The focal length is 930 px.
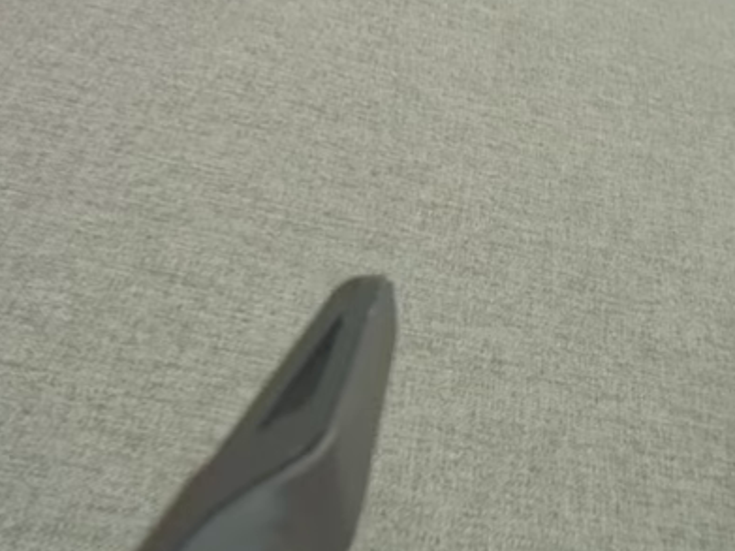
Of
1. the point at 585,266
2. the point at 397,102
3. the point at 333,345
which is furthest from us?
the point at 397,102

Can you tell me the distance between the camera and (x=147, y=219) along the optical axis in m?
0.220

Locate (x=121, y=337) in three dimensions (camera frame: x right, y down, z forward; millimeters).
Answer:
(-48, 12, 198)

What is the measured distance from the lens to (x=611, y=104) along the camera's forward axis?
0.922 ft

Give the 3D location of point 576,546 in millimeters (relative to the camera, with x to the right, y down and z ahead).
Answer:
(41, 53, 178)

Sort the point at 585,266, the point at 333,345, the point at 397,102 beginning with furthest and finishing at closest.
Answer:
the point at 397,102 > the point at 585,266 > the point at 333,345

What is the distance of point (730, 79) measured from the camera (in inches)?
12.20

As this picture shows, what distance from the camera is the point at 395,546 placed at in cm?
17.5

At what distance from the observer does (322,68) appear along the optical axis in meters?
0.270

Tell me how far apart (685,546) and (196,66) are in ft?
0.577

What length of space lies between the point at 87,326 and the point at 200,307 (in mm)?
22

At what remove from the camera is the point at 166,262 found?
0.697ft

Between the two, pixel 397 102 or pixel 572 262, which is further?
pixel 397 102

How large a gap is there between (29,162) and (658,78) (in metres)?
0.193

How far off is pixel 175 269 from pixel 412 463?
68mm

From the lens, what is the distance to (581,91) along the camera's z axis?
285 millimetres

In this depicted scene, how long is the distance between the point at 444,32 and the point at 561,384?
0.139 meters

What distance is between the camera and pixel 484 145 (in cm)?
25.6

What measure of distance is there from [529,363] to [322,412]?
4.94 inches

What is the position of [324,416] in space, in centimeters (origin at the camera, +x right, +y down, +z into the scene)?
(-0.4, 1.3, 8.7)

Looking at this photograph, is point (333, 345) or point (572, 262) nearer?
point (333, 345)

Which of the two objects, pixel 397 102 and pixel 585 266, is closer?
pixel 585 266

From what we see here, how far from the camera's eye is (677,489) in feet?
0.620
